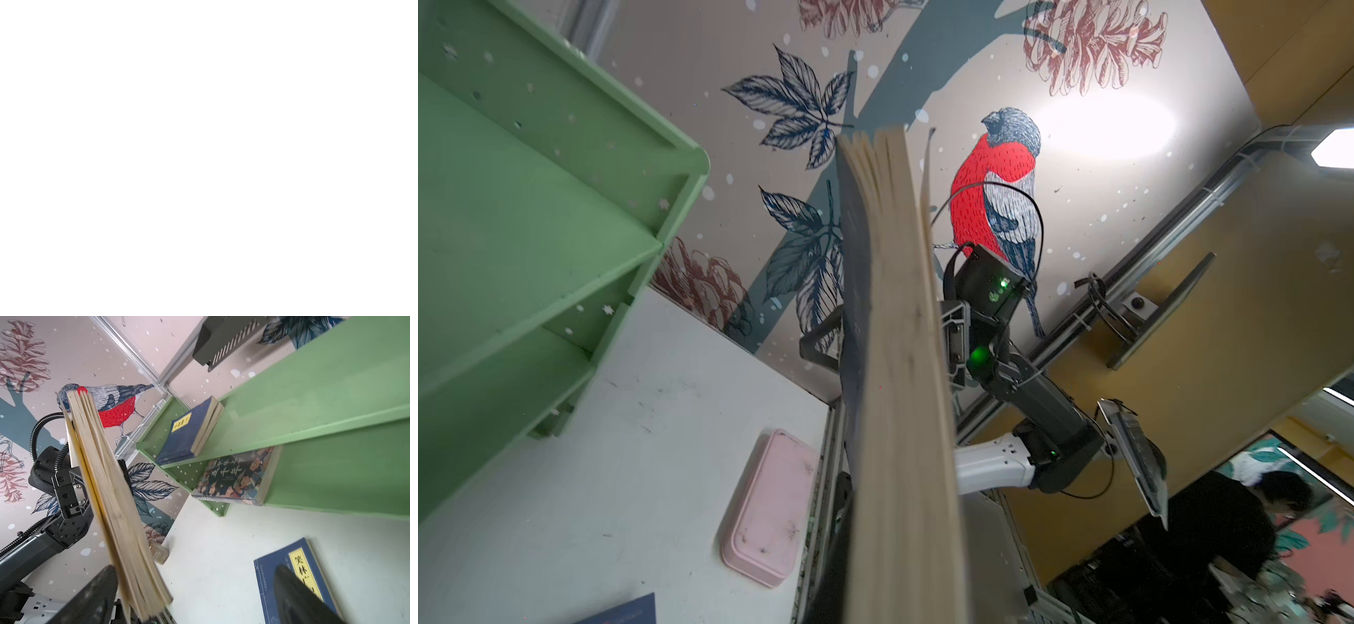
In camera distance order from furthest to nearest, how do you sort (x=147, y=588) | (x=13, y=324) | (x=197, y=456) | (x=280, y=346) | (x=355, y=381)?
(x=13, y=324), (x=280, y=346), (x=197, y=456), (x=355, y=381), (x=147, y=588)

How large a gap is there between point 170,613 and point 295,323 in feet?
2.693

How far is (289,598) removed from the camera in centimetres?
8.1

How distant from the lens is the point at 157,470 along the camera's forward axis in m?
0.867

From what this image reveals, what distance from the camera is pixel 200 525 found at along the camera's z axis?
0.679 meters

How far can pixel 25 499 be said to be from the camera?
59.7 centimetres

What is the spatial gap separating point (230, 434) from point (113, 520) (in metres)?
0.221

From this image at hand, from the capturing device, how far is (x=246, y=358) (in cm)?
60.3

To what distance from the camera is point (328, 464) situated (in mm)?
322

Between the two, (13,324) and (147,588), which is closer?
(147,588)

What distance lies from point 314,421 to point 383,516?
0.514ft

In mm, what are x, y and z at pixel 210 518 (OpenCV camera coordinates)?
(17, 166, 664)

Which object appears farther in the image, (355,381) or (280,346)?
(280,346)

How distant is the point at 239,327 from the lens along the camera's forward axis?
0.376 meters

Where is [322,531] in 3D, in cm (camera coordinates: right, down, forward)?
(24.0, 11.8, 38.9)

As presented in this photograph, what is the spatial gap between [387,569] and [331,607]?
10.0cm

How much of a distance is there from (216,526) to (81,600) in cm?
57.4

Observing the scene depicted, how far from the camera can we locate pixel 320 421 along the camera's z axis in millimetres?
182

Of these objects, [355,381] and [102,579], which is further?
[355,381]

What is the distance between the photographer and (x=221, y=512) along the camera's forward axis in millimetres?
619

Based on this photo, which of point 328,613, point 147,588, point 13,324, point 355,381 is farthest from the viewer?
point 13,324

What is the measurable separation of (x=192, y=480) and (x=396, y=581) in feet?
1.450

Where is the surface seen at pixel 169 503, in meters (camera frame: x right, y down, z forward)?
(-0.181, 0.155, 0.894)
